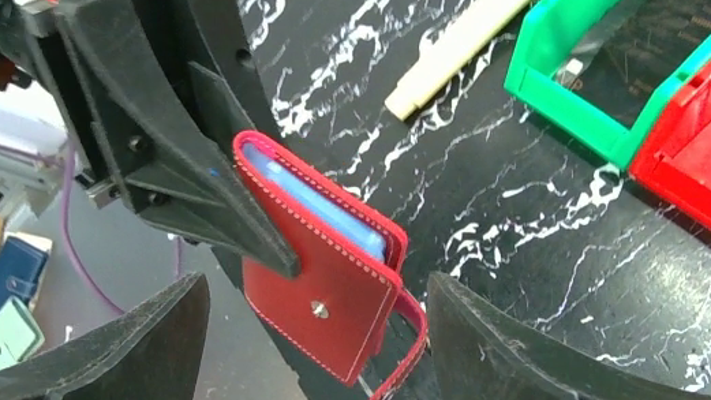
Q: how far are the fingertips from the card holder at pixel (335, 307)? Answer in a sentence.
The distance separating the card holder at pixel (335, 307) from the fingertips is 58 millimeters.
